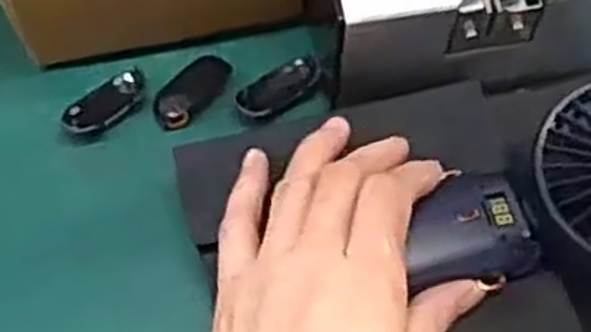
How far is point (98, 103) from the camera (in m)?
0.416
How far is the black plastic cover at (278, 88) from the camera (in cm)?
42.1
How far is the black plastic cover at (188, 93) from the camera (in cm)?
42.2
